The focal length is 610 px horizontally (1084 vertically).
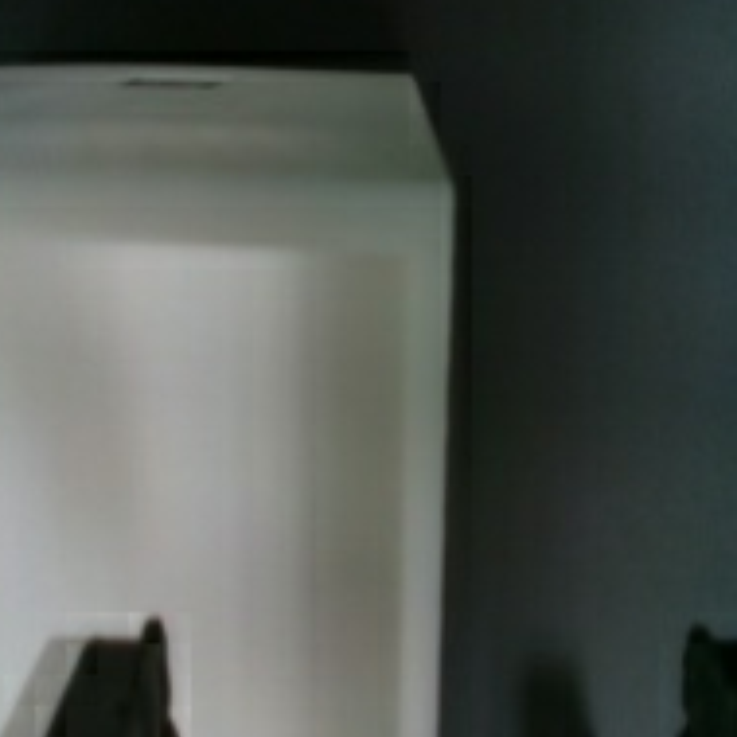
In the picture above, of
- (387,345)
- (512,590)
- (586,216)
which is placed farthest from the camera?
(512,590)

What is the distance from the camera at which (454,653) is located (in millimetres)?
209

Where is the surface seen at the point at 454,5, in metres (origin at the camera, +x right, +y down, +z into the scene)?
(0.024, -0.058, 0.175)

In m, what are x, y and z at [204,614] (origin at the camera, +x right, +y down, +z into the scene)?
(-0.051, 0.043, 0.193)

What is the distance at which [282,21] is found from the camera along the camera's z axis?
177 mm

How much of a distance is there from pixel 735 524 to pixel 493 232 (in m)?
0.097

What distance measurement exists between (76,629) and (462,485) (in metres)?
0.132

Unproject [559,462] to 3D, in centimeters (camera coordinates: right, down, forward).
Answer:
(6.1, 1.7, 19.6)

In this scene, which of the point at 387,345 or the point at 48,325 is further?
the point at 48,325

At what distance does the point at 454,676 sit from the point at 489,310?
73 millimetres

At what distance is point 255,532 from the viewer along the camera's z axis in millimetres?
187

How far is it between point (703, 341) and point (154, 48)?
6.78 inches

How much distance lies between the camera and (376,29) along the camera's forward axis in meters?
0.176

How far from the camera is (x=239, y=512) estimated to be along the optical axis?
0.187 m

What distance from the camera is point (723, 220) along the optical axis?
182 mm

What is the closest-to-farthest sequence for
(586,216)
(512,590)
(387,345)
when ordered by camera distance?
(387,345) < (586,216) < (512,590)

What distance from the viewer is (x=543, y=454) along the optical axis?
19.6 centimetres

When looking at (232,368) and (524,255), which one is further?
(524,255)

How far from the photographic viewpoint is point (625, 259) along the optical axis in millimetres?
185

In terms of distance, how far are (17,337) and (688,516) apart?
215 mm

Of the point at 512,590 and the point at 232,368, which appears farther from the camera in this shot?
the point at 512,590

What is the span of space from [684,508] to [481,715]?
77 mm

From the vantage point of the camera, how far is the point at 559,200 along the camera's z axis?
0.183 metres
